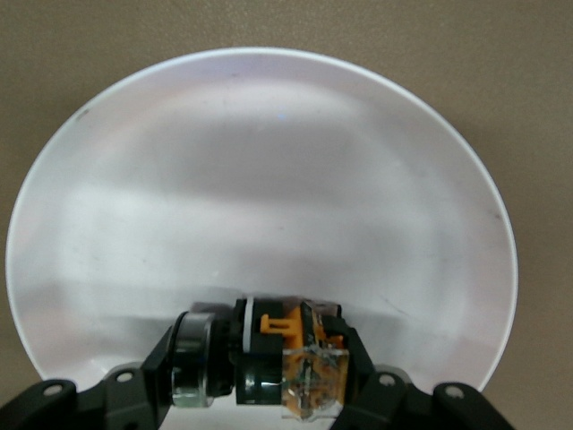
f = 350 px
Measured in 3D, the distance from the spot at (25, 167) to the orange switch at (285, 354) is 12 cm.
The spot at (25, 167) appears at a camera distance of 13 cm.
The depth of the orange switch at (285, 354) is 12 cm.
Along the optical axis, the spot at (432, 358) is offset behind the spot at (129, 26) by 3 cm.
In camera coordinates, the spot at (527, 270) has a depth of 14 cm.
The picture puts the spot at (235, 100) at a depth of 12 cm.
